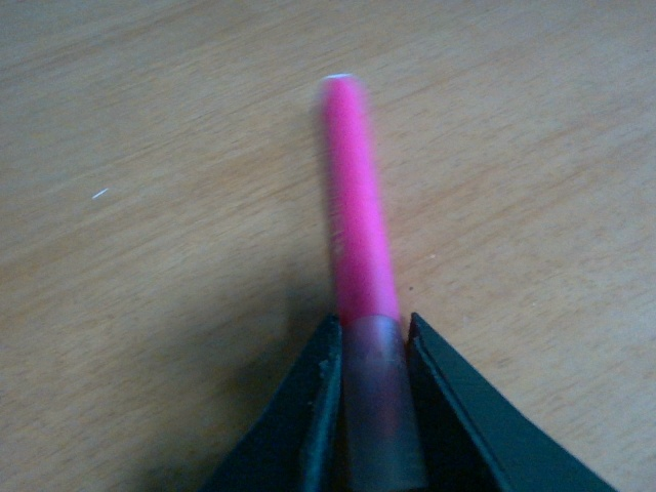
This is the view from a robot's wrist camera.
How far from the camera would you say the pink marker located at x=354, y=205 is, in cm?
Answer:
11.7
Depth of point x=198, y=336 from the viewer, in cm?
Answer:
11.3
I'm trying to tell which is farther from the camera, point x=149, y=371 or point x=167, y=35.
Answer:
point x=167, y=35
How far does point x=111, y=426 lie from the point of view of this shot, in cm?
Answer:
10.2
What's the 3D distance point x=612, y=301 to the pink marker located at x=354, y=205, in cm?
Answer:
7.4
